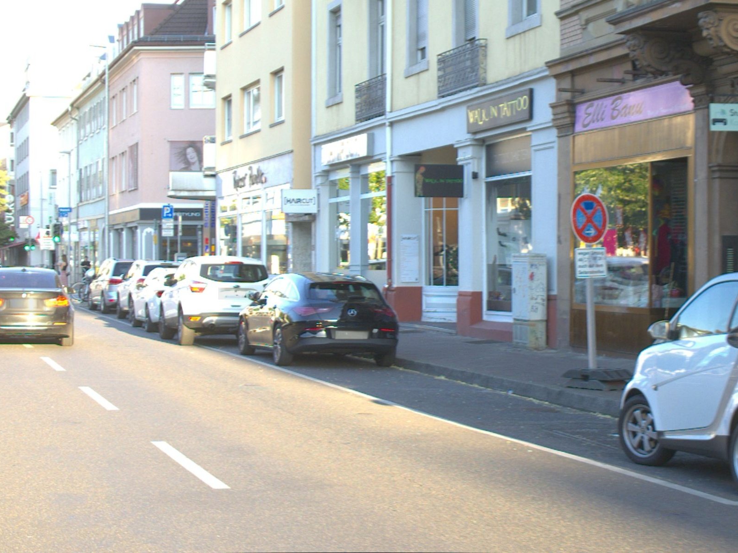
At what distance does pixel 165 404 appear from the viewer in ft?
56.6

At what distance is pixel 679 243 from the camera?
78.7ft

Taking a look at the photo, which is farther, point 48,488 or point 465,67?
point 465,67

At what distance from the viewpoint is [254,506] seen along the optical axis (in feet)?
33.0

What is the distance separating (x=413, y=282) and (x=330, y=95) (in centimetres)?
825

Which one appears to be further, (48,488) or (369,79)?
(369,79)

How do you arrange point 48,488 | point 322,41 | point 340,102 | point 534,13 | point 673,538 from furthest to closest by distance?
point 322,41 → point 340,102 → point 534,13 → point 48,488 → point 673,538

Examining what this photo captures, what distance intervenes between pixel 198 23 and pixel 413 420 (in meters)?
58.2

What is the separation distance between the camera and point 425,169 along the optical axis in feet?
110

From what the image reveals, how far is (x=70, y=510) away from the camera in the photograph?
9.79m

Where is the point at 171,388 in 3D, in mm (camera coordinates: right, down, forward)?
(-2416, 1366, 19306)

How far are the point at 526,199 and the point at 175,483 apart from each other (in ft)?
61.6

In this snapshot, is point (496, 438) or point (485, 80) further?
point (485, 80)

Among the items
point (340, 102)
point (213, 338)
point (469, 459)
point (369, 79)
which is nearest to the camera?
point (469, 459)

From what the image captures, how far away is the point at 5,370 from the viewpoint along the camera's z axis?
71.1 feet

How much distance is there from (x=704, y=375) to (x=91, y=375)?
37.7 feet

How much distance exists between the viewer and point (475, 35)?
97.3 ft

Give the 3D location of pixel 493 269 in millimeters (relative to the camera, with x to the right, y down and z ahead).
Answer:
(2268, -126, 28824)

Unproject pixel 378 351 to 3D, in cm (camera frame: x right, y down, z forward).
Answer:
(15, 114, 2404)

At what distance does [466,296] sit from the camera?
32924 millimetres

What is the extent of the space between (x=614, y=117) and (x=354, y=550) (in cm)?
1563

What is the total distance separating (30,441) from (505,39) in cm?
1632

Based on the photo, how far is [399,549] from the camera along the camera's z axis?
28.0 ft
